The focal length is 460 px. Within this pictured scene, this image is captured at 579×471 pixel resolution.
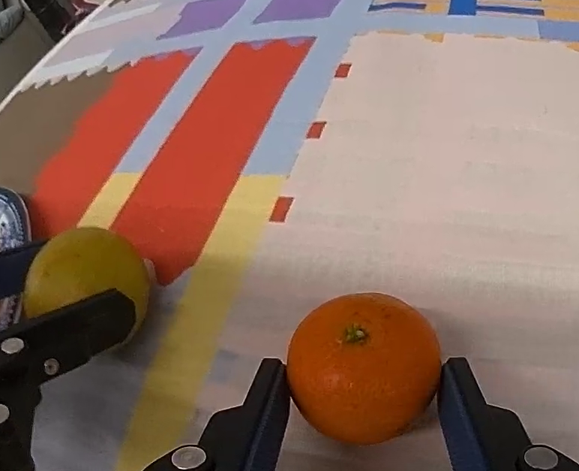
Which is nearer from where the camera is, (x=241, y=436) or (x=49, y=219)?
(x=241, y=436)

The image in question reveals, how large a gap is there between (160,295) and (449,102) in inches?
6.24

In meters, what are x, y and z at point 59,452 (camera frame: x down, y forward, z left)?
(0.084, 0.155, 0.096)

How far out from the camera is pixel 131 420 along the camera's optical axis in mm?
155

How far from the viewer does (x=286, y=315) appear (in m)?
0.16

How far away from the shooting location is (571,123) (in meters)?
0.18

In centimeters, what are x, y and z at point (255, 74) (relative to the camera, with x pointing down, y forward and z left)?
(-9.6, 26.8, 2.3)

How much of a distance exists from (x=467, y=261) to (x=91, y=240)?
0.443 feet

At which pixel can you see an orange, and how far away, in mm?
(364,368), 104 mm

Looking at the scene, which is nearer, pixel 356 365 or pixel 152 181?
pixel 356 365

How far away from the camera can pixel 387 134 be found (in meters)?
0.20

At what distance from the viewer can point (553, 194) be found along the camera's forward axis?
160mm

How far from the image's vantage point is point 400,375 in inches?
4.07

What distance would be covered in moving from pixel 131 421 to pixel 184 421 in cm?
2.3

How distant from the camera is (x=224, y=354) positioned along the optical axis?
0.528 ft

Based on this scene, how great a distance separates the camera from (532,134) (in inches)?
7.16

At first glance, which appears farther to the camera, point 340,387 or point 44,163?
point 44,163

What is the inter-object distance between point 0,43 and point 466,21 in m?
1.95
